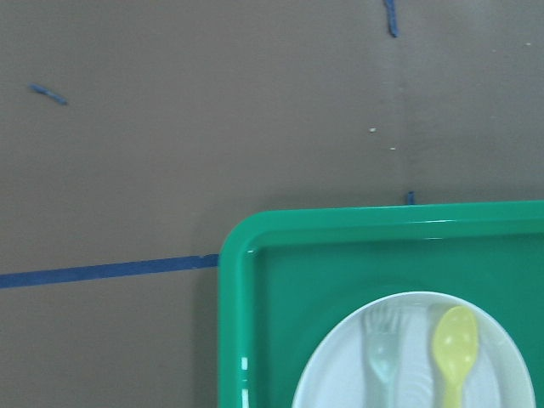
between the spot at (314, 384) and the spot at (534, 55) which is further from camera the spot at (534, 55)
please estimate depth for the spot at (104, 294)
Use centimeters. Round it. ~29 centimeters
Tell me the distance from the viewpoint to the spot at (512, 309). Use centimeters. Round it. ~33 centimeters
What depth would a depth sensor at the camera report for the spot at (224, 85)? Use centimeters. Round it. ~31 centimeters
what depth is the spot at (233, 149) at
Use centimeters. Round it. ~31 centimeters
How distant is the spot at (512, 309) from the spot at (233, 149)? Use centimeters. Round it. ~26 centimeters
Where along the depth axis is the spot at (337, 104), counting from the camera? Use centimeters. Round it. ~32 centimeters
